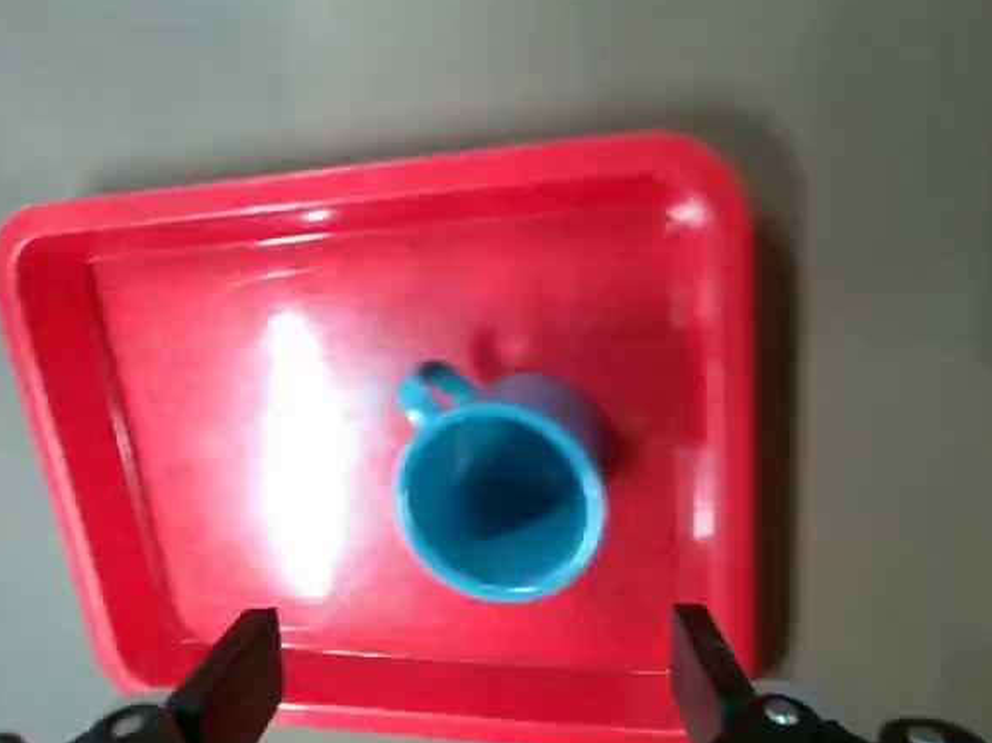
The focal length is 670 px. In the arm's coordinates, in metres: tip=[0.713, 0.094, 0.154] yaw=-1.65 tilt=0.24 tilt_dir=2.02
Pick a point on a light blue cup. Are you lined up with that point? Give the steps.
Light blue cup: pixel (500, 501)
Where the gripper would land: (567, 424)
Error right in the picture ~ -0.028 m
Error up in the picture ~ -0.033 m
Picture right, in the arm's axes = (cos(yaw), sin(yaw)) = (cos(-1.65), sin(-1.65)) = (-0.079, -0.997)
Picture up, in the arm's axes = (-sin(yaw), cos(yaw)) = (0.997, -0.079)
Move = error right * picture right + error up * picture up = -0.028 * (-0.079, -0.997) + (-0.033) * (0.997, -0.079) = (-0.031, 0.031) m
Goal = tip + move = (0.713, 0.094) + (-0.031, 0.031) = (0.682, 0.125) m
Length of the move = sqrt((-0.031)**2 + 0.031**2) = 0.044 m
Lined up (within 0.02 m)? 0.044 >= 0.02, so no
